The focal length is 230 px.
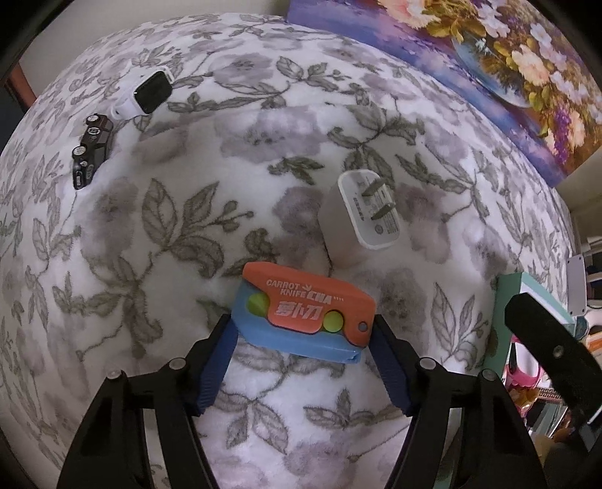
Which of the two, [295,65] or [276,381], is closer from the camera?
[276,381]

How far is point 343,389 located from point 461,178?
0.21 m

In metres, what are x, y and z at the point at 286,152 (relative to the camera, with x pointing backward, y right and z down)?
(-0.149, -0.010, -0.074)

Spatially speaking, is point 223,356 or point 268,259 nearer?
point 223,356

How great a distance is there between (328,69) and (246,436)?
1.045ft

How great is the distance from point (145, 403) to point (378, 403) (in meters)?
0.13

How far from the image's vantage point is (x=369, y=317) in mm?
104

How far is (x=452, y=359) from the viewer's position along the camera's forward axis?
0.455 ft

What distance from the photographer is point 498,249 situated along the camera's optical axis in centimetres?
16.7

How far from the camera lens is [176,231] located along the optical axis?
0.418ft

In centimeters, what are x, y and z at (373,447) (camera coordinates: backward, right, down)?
(-11.7, 5.2, 13.4)

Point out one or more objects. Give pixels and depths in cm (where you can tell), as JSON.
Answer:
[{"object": "black toy car", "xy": [90, 150]}, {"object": "floral blanket", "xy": [210, 233], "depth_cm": 13.1}, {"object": "white plug adapter", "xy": [362, 216], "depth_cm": 10.3}, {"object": "smartwatch", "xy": [148, 92], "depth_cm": 12.4}]

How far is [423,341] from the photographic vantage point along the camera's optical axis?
5.42 inches

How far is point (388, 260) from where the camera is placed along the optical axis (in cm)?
14.4

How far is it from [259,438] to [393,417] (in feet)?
0.30

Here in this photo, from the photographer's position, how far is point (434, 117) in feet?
0.61

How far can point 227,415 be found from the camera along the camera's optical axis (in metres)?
0.11

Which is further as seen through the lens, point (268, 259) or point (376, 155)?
point (376, 155)
